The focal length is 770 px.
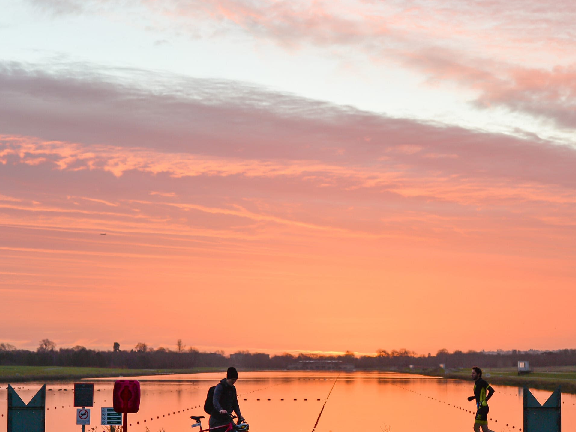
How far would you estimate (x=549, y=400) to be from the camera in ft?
69.2

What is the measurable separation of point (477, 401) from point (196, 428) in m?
28.6

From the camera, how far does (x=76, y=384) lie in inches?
933

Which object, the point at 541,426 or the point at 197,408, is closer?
the point at 541,426

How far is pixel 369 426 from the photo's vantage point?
49676 millimetres

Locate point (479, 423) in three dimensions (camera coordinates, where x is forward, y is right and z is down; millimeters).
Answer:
(20310, 5099, 5540)

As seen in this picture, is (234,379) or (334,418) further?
(334,418)

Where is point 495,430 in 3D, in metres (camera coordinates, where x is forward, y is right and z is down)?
(46.25, 12.59, 13.05)

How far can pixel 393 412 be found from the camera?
6134 centimetres

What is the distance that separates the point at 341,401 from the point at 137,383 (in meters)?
57.4

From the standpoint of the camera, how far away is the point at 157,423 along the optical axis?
50.3m

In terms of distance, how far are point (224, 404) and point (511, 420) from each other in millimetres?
42389

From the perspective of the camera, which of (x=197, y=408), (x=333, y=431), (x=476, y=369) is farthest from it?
(x=197, y=408)

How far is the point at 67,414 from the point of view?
60312 mm

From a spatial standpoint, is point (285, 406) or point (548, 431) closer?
point (548, 431)

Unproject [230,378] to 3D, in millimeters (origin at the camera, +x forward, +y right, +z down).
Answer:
(15313, -1132, 3202)

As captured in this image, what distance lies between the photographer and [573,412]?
61496mm

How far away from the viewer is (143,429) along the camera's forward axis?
45636mm

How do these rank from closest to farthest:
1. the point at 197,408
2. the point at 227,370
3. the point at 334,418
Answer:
the point at 227,370
the point at 334,418
the point at 197,408

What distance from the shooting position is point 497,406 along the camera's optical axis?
69527 millimetres

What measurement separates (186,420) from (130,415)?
5.44 meters

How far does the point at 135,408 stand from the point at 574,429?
35.4m

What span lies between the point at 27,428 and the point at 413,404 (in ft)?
178
